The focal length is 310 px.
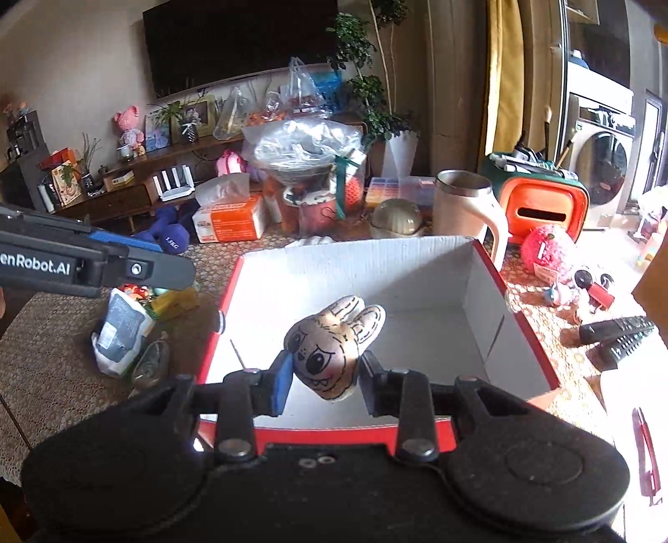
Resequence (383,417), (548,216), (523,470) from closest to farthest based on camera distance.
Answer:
1. (523,470)
2. (383,417)
3. (548,216)

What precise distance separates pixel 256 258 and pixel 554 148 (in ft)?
5.11

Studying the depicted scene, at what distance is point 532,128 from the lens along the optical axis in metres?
1.14

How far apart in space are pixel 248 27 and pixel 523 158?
1690mm

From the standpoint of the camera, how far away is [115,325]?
336 millimetres

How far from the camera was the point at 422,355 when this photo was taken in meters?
0.34

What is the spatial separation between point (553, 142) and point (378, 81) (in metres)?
1.00

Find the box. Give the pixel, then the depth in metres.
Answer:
(493,293), 0.286 metres

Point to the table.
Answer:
(50, 376)

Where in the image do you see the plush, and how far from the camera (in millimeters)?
[332,347], 138 millimeters

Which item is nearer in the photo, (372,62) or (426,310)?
(426,310)

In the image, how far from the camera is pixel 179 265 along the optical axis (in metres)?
0.15

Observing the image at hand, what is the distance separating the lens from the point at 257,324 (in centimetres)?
37.4

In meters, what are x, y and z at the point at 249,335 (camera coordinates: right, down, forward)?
(-0.088, 0.056, 0.339)

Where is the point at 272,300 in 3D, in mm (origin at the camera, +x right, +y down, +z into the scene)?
(-69, 19, 385)

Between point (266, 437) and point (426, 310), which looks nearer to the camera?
point (266, 437)

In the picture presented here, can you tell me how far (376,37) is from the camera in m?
1.28

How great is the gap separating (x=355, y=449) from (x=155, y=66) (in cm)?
220.0

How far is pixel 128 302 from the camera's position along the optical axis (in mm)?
374

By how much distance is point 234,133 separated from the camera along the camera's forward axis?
149.7 centimetres
